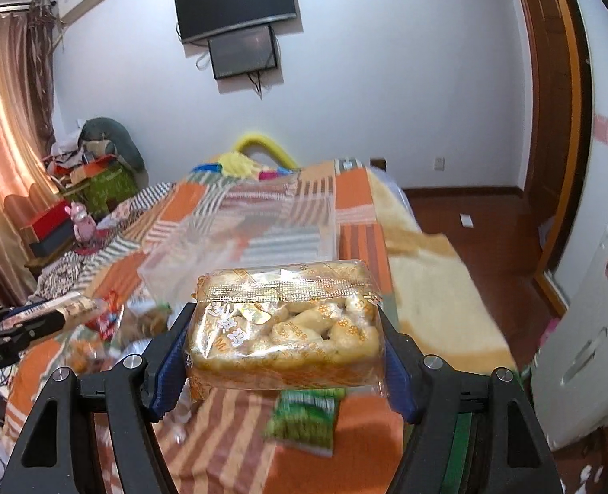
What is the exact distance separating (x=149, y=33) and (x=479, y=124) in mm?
2339

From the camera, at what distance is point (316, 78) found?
137.3 cm

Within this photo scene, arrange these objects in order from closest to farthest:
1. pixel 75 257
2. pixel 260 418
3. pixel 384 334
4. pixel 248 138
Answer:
pixel 384 334 → pixel 260 418 → pixel 75 257 → pixel 248 138

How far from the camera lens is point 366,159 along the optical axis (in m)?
1.660

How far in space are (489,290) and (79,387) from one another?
1.350 metres

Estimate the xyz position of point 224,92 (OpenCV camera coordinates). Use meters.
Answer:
(-0.476, -0.963, 1.413)

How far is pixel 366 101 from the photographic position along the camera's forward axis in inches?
56.84

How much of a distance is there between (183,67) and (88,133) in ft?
2.785

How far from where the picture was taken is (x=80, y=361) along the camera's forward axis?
0.751 ft

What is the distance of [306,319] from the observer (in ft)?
0.289

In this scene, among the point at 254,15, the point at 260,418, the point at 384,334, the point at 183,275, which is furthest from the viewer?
the point at 254,15

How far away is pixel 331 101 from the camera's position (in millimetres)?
1450

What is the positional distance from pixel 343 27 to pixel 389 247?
60.45 inches

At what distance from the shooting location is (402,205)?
2.043 feet

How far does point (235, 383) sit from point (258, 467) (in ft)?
0.430

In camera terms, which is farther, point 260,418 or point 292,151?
point 292,151

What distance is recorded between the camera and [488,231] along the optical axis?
1.361m

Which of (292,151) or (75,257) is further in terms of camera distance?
(292,151)

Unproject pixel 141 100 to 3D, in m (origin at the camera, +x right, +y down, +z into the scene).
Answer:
(-1.102, -1.019, 1.389)

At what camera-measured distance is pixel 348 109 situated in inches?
58.08

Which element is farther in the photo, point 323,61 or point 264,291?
point 323,61

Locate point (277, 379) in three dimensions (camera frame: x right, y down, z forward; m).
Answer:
(-0.008, 0.046, 0.084)

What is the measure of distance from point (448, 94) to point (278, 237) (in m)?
1.677
